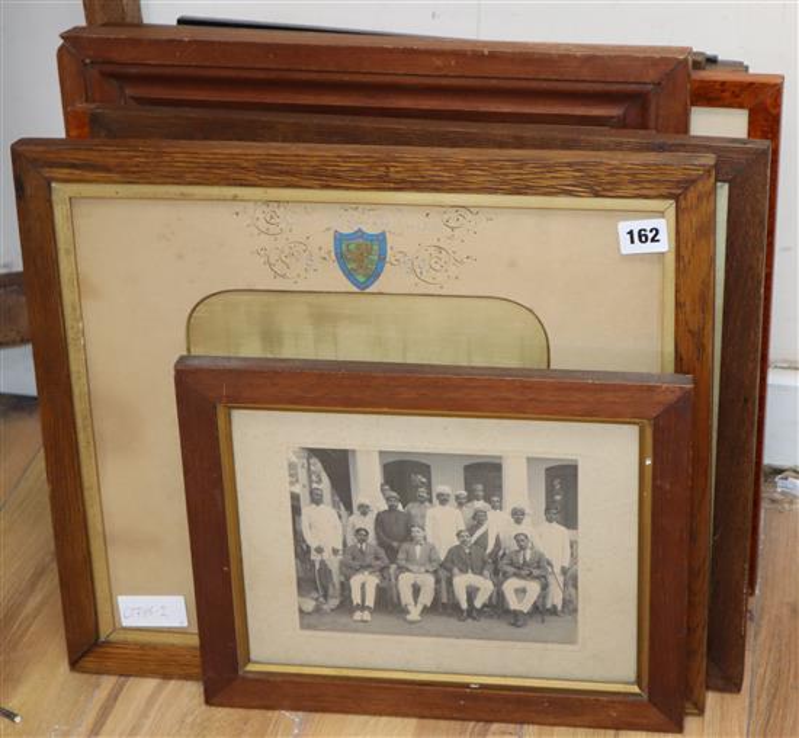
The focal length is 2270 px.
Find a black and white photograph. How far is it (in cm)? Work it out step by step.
Pixel: (436, 544)
Endpoints: (294, 529), (576, 558)
Size in pixels = √((576 - 294)² + (558 - 529)²) = 283 px
Actual size ≈ 22.5 cm
Depth = focal length · actual size / size in pixels = 2270 · 22.5 / 283 = 180.5 cm
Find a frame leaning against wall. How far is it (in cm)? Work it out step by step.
Pixel: (446, 401)
Endpoints: (189, 493), (686, 571)
Size in pixels = √((686 - 189)² + (571 - 493)²) = 503 px
Actual size ≈ 39.7 cm
Depth = focal length · actual size / size in pixels = 2270 · 39.7 / 503 = 179.2 cm
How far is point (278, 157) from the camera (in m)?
1.75
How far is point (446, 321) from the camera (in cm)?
179.5
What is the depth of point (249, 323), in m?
1.82
